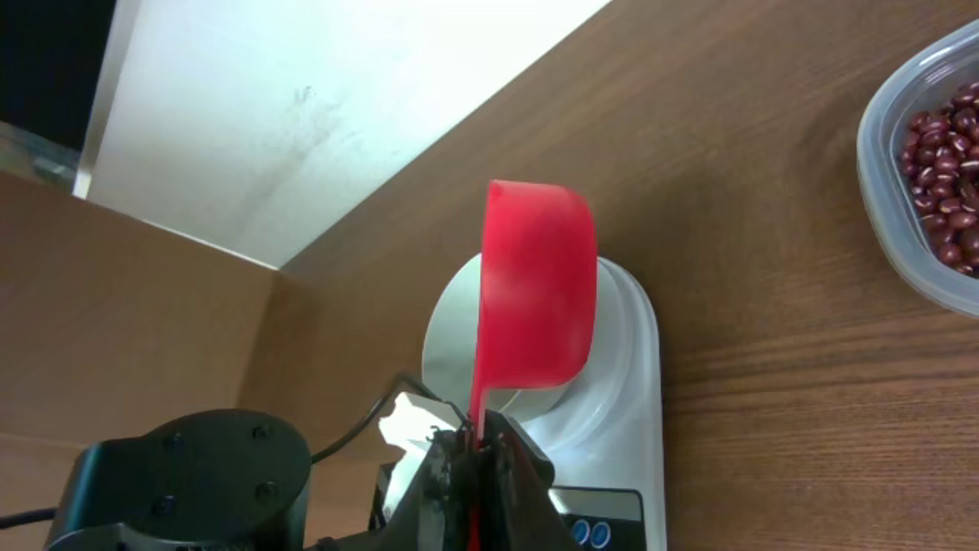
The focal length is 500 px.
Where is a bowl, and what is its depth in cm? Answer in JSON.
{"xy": [939, 69], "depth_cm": 18.8}
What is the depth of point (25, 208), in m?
0.847
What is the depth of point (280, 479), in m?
0.162
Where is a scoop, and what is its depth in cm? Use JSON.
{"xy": [539, 283], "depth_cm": 10.5}
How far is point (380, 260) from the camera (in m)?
0.690
